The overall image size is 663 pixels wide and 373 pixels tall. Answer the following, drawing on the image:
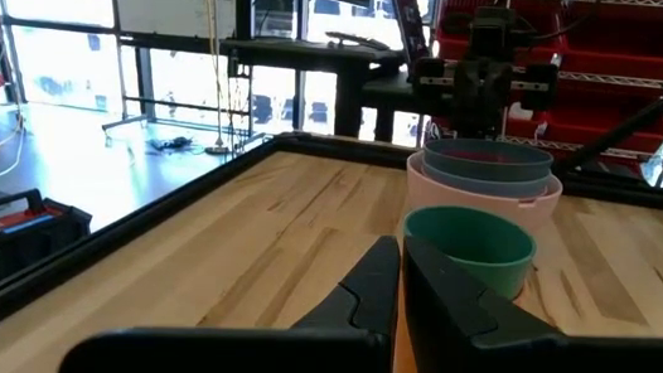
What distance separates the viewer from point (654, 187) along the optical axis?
71.0cm

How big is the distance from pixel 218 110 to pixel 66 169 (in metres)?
1.106

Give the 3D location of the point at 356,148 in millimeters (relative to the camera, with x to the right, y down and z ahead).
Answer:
(50, -77, 820)

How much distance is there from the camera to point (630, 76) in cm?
183.4

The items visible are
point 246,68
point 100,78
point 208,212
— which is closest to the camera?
point 208,212

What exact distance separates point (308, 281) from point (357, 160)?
418 millimetres

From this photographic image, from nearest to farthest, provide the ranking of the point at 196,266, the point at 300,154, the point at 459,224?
the point at 459,224 < the point at 196,266 < the point at 300,154

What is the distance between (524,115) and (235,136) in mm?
2293

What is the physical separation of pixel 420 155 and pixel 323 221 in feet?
0.489

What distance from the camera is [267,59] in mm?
1147

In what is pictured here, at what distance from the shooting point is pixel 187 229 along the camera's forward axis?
48.3 centimetres

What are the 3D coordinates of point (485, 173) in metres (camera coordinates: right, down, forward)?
(0.163, -0.014, 0.419)

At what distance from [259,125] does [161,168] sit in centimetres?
99.1

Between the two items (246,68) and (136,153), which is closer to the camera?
(246,68)

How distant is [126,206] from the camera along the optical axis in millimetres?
2289

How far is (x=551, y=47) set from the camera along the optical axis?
1863 millimetres

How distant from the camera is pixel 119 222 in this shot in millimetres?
459

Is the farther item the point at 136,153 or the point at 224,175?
the point at 136,153

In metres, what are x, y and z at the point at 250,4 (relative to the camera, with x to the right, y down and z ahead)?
(-0.235, -0.530, 1.198)

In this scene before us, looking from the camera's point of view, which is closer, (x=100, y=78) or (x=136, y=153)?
(x=136, y=153)

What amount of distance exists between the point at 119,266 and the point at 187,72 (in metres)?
3.233

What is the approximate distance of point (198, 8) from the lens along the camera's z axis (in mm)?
3006

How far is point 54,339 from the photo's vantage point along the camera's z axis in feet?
1.034
